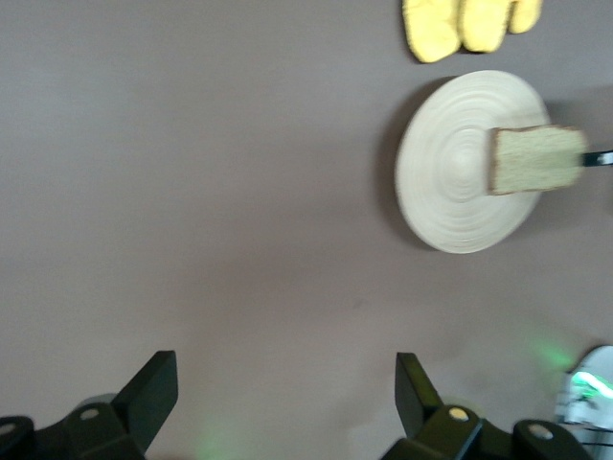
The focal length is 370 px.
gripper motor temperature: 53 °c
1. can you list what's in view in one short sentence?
there's a plate, a slice of bread, something puffy and yellow, a shiny object with a green glow, and black gripper fingers on a grey surface.
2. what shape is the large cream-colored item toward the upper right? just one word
round
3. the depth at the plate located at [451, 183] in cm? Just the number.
64.1
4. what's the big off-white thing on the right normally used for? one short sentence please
it's normally used for serving or holding food.
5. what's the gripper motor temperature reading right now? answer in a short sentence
the gripper motor is reading 53 °c.
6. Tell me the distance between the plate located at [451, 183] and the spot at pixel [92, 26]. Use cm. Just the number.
56.8
